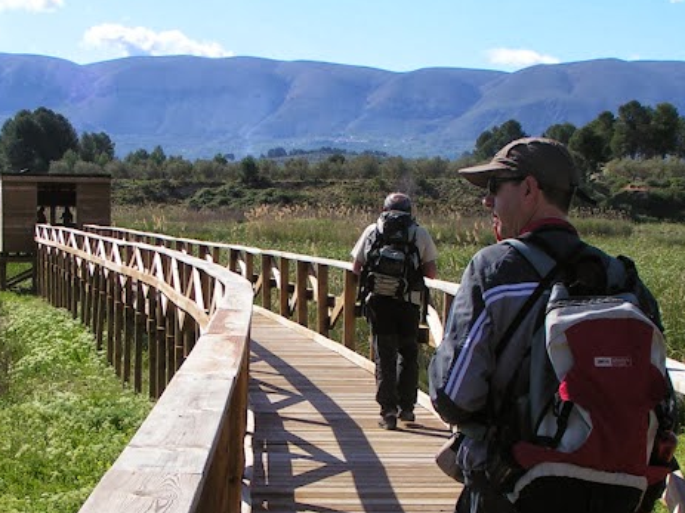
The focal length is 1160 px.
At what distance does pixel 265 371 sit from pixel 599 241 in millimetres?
25963

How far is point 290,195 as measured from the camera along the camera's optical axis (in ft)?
198

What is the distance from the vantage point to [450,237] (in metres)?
31.5

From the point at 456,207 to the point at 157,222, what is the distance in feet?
67.3

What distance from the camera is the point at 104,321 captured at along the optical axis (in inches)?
797

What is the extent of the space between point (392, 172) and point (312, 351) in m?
62.5

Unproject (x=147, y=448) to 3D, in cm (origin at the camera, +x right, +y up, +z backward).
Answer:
(-44, -43, -258)

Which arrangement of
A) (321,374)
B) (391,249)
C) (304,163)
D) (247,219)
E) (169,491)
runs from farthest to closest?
(304,163)
(247,219)
(321,374)
(391,249)
(169,491)

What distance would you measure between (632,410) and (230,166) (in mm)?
75651

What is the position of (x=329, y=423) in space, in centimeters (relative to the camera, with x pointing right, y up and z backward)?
(-9, -114, -788)

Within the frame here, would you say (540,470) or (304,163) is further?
(304,163)

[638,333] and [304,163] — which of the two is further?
[304,163]

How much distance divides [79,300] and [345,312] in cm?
1211

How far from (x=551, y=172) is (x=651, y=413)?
64 centimetres

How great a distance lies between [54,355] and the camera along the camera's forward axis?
16.8 m

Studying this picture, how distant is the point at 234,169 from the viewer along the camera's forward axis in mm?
75123

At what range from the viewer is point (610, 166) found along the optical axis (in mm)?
72754

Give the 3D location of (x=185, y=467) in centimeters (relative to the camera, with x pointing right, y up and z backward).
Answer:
(-33, -45, -242)

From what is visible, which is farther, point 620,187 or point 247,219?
point 620,187

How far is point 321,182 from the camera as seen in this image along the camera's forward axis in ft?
221

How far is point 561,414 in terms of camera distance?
8.41 ft

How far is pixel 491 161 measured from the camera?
3.02m

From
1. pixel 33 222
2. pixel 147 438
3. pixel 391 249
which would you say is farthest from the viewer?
pixel 33 222
